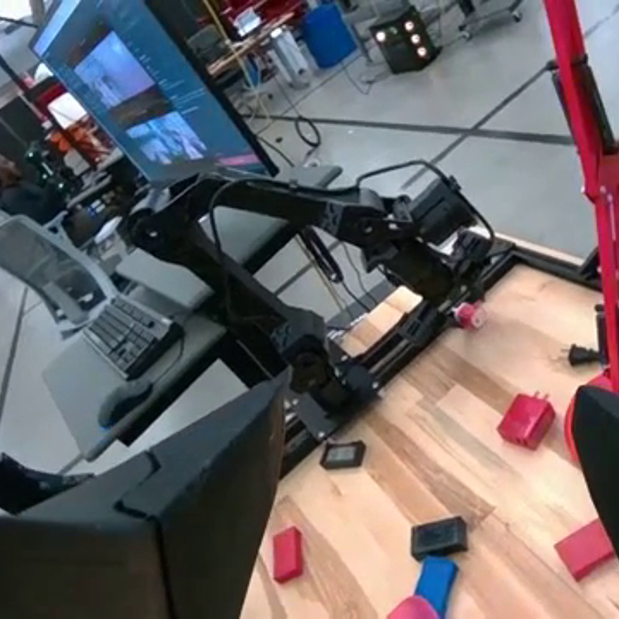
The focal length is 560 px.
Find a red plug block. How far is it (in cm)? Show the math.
Location: (528, 418)
Edges: (514, 442), (541, 396)
Apparent span = √((541 − 514)² + (442 − 396)²) = 53 px
Real span ≈ 6.4 cm
Distance from the camera = focal length × real span ÷ apparent span = 560 × 6.4 ÷ 53 = 67.6 cm
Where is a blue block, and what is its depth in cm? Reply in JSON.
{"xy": [441, 569], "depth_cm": 58.5}
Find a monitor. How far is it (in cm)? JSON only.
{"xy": [112, 50], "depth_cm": 102.0}
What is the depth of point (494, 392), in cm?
74.5
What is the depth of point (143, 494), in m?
0.06
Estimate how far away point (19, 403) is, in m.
3.89
